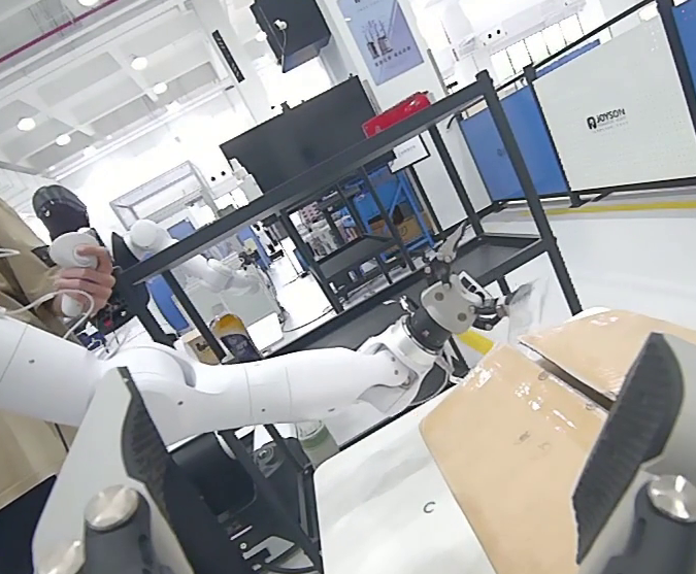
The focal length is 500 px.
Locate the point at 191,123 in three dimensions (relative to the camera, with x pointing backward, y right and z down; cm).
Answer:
(-549.5, -165.4, -164.9)

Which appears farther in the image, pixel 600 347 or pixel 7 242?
pixel 7 242

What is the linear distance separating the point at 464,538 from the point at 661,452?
19.34 inches

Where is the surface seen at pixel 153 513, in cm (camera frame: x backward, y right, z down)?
(-8.2, -3.2, 3.7)

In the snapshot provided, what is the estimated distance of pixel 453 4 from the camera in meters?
5.982

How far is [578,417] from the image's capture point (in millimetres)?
344

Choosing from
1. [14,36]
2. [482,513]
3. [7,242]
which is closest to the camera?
[482,513]

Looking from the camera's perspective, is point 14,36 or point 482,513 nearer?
point 482,513

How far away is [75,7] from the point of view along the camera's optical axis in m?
5.158

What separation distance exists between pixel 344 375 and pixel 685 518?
0.604 m

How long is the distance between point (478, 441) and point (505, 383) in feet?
0.232

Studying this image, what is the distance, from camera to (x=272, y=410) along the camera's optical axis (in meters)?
0.659

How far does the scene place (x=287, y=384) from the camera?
660 mm

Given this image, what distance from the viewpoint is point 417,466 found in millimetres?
655

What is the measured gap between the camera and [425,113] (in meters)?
0.919

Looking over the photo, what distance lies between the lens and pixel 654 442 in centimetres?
7.6

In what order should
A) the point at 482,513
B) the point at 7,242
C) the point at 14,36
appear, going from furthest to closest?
1. the point at 14,36
2. the point at 7,242
3. the point at 482,513

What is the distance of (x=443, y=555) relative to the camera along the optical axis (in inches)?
19.39

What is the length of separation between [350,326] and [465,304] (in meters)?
0.522

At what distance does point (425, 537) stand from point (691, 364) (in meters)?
0.523

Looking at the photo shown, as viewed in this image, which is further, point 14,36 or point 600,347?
point 14,36

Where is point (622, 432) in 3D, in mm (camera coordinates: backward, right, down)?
(-88, 51, 28)

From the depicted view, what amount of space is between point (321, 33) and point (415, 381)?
3.440 m
